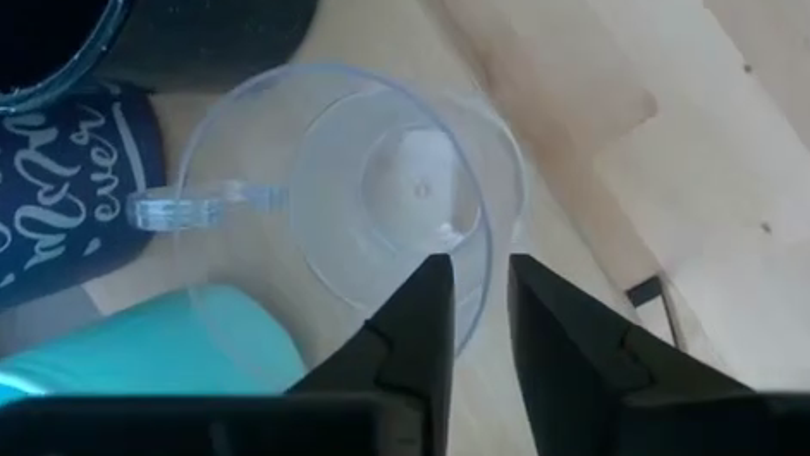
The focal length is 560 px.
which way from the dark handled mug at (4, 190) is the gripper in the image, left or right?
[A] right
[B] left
[A]
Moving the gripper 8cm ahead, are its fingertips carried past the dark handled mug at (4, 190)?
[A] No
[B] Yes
[B]
